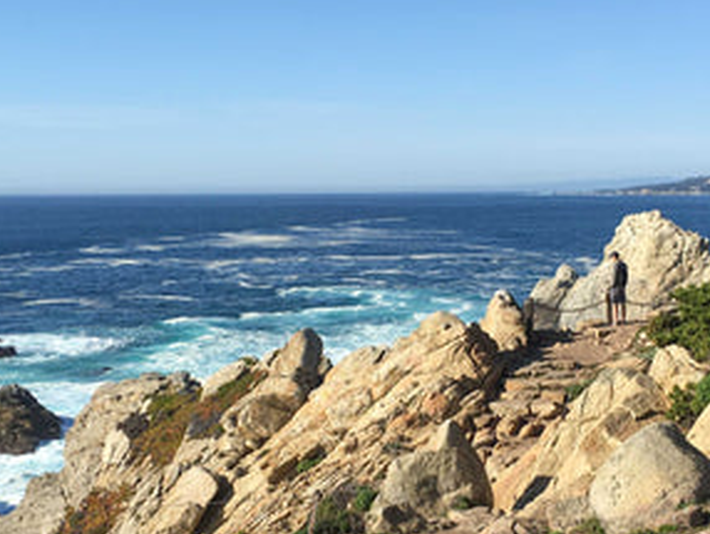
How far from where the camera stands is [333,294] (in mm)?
73667

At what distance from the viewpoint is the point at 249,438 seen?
88.8 feet

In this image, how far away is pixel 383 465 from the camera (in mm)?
23663

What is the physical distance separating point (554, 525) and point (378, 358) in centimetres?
1088

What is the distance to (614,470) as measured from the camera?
16.0 meters

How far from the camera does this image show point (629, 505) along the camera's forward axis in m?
15.4

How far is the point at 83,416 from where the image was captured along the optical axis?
111 feet

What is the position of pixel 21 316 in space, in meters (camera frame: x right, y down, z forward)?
(-26.50, 4.16, 71.06)

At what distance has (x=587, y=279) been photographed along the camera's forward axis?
43312mm

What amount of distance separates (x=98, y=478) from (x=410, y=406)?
39.7 ft

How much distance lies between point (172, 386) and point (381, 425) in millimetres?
11330

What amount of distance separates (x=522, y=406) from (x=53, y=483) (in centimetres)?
1760

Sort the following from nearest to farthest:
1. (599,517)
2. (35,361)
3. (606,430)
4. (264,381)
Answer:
(599,517) → (606,430) → (264,381) → (35,361)

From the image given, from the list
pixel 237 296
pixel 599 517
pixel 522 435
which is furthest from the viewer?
pixel 237 296

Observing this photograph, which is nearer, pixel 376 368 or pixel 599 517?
pixel 599 517

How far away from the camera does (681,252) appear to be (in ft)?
141

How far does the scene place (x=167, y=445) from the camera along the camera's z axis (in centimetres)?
2952

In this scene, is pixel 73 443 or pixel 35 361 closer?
pixel 73 443

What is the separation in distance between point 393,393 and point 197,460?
698cm

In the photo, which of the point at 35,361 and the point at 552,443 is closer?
the point at 552,443

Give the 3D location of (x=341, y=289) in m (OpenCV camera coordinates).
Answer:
(-1.03, 2.12, 76.39)

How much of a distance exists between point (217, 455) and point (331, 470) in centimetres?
468

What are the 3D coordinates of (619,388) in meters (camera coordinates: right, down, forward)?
(6.84, 3.15, 21.05)
